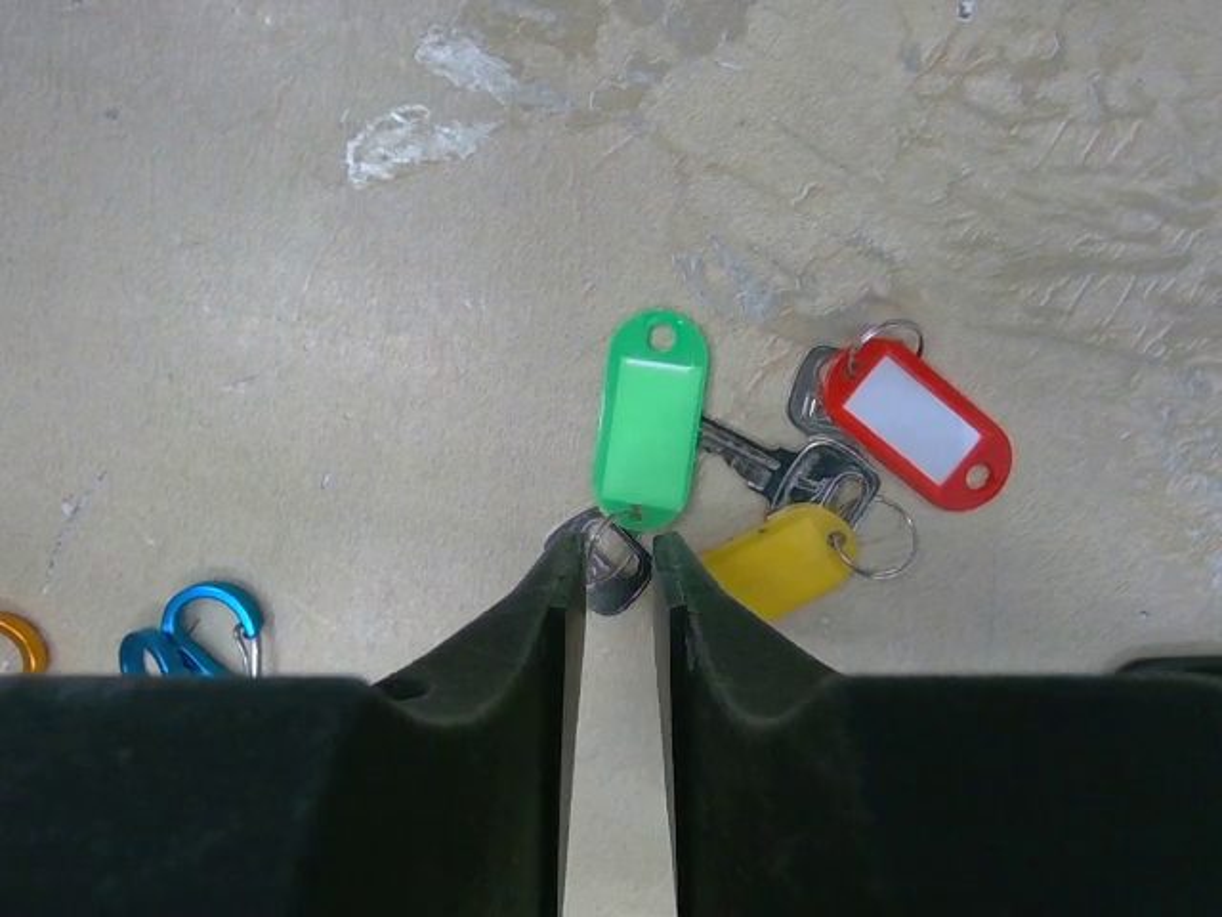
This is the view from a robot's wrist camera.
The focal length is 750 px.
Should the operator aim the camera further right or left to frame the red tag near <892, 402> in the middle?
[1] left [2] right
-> [2] right
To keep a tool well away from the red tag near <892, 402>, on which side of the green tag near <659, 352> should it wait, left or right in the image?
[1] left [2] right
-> [1] left
